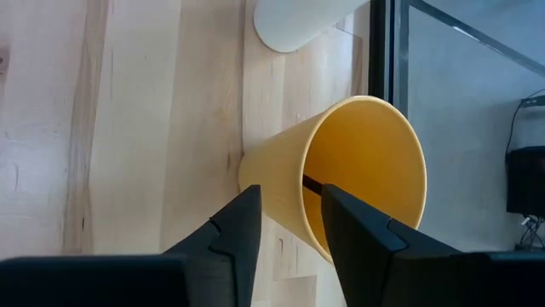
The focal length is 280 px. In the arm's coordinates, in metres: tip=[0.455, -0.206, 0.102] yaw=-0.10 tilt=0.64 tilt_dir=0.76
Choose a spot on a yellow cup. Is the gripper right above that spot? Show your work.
Yellow cup: pixel (352, 147)
Where the gripper would land: (293, 198)
Error right in the picture ≈ 0.062 m
Error up in the picture ≈ 0.026 m
Picture right, in the arm's axes = (cos(yaw), sin(yaw)) = (cos(-0.10), sin(-0.10)) = (0.995, -0.100)
Picture up, in the arm's axes = (-sin(yaw), cos(yaw)) = (0.100, 0.995)
Move = error right × picture right + error up × picture up = 0.062 × (0.995, -0.100) + 0.026 × (0.100, 0.995) = (0.064, 0.020) m
New position = tip + move = (0.455, -0.206) + (0.064, 0.020) = (0.519, -0.186) m
Distance to move = √(0.064² + 0.020²) = 0.067 m
Lined up (within 0.02 m)? 0.067 ≥ 0.02, so no
